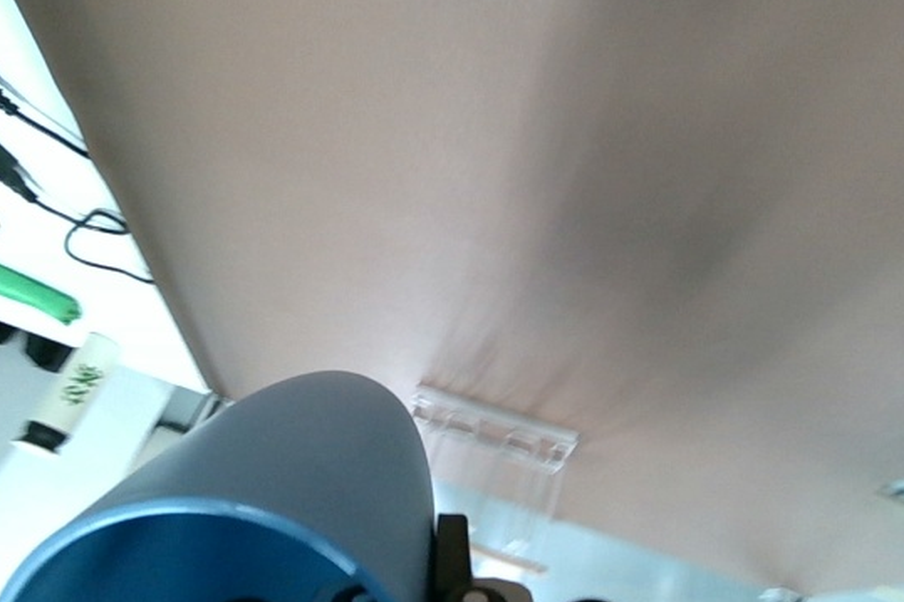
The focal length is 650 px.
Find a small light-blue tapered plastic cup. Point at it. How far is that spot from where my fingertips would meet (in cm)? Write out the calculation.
Where the fingertips would meet: at (436, 552), depth: about 16.4 cm
Small light-blue tapered plastic cup: at (297, 497), depth: about 11.3 cm
Ahead = object depth - fingertip depth = 11.3 - 16.4 = -5.1 cm
Right of the fingertips: about -2.1 cm
Down from the fingertips: about -2.8 cm
Total distance = sqrt(ahead^2 + right^2 + down^2) = sqrt((-5.1)^2 + (-2.1)^2 + (-2.8)^2) = 6.2 cm
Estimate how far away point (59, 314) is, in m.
0.969
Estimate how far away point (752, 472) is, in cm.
81.7
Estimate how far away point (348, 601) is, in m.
0.117
